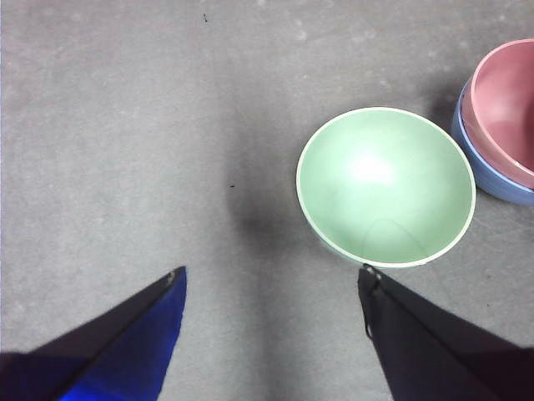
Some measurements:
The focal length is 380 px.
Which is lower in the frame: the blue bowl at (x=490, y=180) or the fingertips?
the fingertips
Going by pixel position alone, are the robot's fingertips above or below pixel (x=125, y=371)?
above
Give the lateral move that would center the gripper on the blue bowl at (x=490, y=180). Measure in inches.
right by 8 inches
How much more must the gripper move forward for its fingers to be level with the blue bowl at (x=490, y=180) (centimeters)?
21 centimeters
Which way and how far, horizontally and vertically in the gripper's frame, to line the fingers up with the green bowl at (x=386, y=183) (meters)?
right by 0.12 meters / down by 0.05 meters
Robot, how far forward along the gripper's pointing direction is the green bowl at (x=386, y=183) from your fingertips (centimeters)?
26 centimeters
